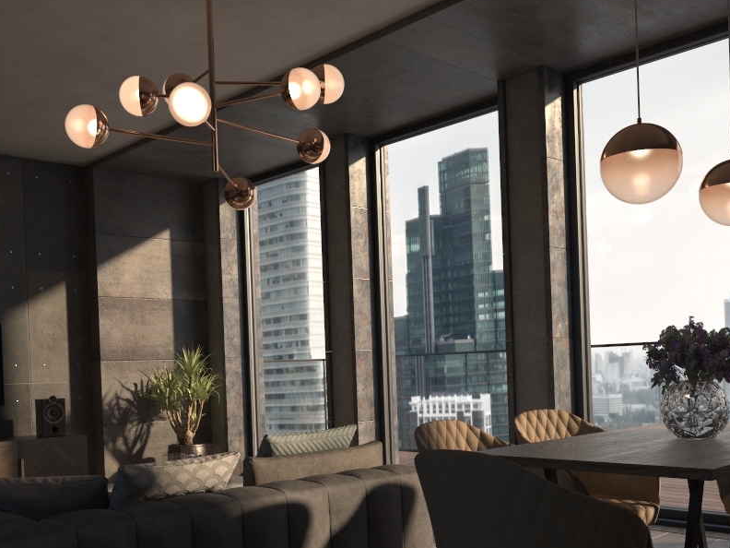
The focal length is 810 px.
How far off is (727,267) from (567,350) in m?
1.13

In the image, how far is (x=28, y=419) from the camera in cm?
721

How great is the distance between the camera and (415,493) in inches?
138

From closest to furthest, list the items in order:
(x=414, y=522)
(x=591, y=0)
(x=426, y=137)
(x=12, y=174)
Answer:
(x=414, y=522) → (x=591, y=0) → (x=426, y=137) → (x=12, y=174)

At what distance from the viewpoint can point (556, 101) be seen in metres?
5.68

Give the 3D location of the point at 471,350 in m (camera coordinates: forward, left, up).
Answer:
(6.26, -0.82, -0.59)

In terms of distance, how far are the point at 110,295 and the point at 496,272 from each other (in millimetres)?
3744

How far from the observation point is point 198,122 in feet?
12.4

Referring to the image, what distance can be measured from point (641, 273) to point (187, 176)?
470 cm

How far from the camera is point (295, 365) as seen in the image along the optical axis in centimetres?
779

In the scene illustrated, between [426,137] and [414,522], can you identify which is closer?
[414,522]

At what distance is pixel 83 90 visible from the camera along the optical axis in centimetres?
589

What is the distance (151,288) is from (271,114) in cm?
250

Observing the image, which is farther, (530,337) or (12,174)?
(12,174)

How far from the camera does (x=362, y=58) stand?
5380mm

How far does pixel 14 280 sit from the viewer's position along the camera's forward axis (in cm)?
730

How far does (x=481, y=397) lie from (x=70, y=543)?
4141 millimetres

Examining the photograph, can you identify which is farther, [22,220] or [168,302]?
[168,302]

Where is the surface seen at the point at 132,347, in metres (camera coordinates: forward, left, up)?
(7.80, 2.24, -0.70)

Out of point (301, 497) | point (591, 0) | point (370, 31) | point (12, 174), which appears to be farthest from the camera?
point (12, 174)

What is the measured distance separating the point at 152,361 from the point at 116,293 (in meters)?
0.74

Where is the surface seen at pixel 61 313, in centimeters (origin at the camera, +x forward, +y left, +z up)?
(756, 282, -36)

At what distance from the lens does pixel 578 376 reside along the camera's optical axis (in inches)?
218
